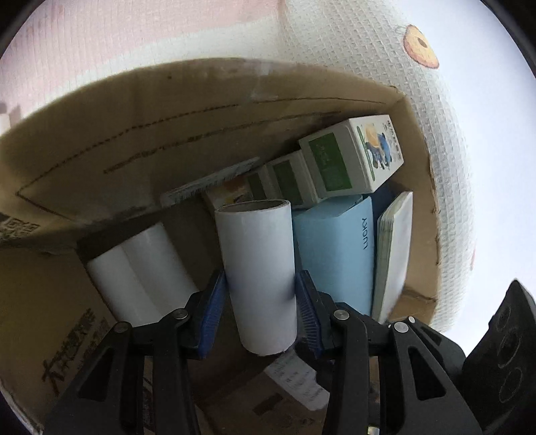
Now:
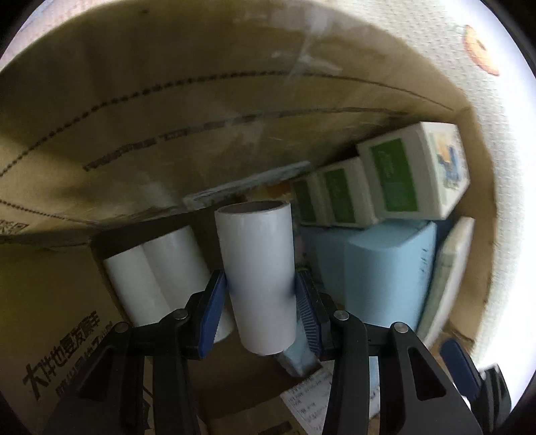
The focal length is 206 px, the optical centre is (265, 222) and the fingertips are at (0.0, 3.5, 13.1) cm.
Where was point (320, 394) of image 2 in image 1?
[300, 363]
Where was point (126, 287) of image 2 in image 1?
[110, 286]
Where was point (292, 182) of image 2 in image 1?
[246, 176]
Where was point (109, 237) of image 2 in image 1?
[91, 240]
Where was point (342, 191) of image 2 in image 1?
[289, 178]
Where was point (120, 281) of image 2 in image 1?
[104, 281]
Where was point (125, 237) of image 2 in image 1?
[104, 239]
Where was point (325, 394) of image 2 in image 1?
[305, 362]
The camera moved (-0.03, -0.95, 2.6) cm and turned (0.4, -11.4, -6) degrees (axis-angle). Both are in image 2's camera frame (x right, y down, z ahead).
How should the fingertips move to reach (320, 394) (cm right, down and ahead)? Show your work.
Same point in image 1: (300, 363)
Lens distortion: too large to triangulate
Depth by eye: about 15.5 cm
Right of the camera: about 5.7 cm
Down from the camera: about 18.1 cm
Offset = (right, down, depth) - fingertips = (5.7, 18.1, 15.5) - (0.0, 3.5, 13.1) = (5.7, 14.6, 2.4) cm
Between the fingers? no
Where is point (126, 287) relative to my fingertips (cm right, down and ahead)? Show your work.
Same point in image 1: (110, 286)
Lens distortion: too large to triangulate
Depth by eye: about 14.2 cm
Right of the camera: about -12.1 cm
Down from the camera: about 5.7 cm
Offset = (right, down, depth) - fingertips = (-12.1, 5.7, 14.2) - (0.0, 3.5, 13.1) = (-12.1, 2.2, 1.1) cm
Between the fingers? no
